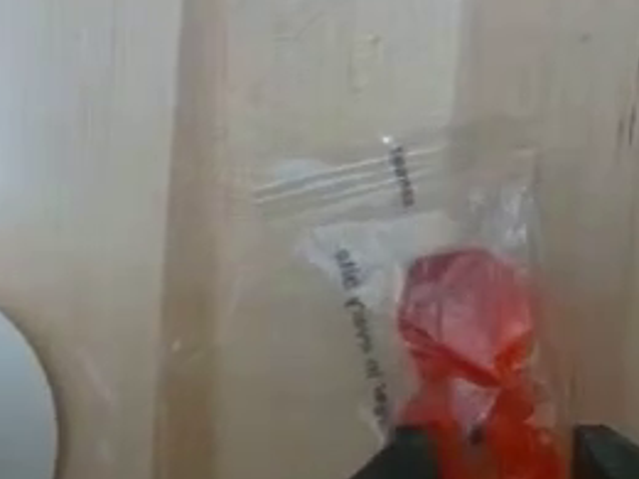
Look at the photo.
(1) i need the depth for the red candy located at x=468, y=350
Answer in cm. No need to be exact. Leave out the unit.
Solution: 10
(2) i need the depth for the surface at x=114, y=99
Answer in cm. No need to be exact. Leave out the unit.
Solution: 14
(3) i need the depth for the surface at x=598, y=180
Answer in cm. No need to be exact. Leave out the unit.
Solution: 11
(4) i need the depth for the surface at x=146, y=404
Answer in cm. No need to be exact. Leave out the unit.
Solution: 14
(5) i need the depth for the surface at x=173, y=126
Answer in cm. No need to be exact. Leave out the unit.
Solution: 14
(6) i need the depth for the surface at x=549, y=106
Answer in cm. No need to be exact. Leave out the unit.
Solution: 11
